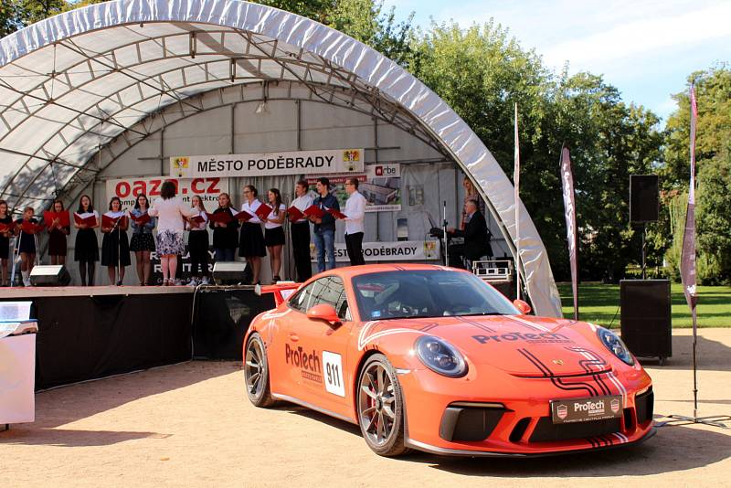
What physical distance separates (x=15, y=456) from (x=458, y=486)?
332cm

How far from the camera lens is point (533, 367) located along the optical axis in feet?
16.8

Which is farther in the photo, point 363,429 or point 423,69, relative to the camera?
point 423,69

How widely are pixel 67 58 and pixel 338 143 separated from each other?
7.22 m

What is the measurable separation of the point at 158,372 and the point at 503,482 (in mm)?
7691

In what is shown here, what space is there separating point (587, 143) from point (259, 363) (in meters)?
25.6

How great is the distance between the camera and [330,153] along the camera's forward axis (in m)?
21.5

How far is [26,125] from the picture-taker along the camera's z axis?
20.3m

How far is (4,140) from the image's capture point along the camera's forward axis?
20.2 metres

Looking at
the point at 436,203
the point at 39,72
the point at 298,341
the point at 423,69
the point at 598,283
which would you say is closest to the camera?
the point at 298,341

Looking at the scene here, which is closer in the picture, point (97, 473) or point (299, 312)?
point (97, 473)

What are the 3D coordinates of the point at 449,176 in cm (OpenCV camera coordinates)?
(215, -173, 2091)

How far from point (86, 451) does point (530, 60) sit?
29.2 metres

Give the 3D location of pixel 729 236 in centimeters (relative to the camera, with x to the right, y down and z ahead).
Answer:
(2172, -46, 4844)

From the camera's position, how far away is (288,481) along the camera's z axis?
16.2ft

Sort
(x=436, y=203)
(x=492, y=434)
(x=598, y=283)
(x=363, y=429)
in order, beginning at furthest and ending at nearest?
(x=598, y=283) > (x=436, y=203) > (x=363, y=429) > (x=492, y=434)

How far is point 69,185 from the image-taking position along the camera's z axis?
23172 millimetres

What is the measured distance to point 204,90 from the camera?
73.8ft

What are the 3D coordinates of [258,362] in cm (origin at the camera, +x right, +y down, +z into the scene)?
(-106, 116, 799)

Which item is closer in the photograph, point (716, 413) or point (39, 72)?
point (716, 413)

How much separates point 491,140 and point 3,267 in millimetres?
16600

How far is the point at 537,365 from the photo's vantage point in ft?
16.9

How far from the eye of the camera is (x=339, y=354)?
6.20 m
